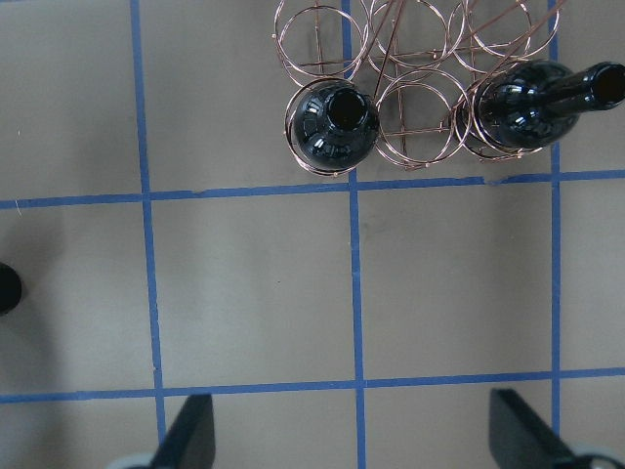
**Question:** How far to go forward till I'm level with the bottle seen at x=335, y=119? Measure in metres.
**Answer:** About 0.126 metres along the axis.

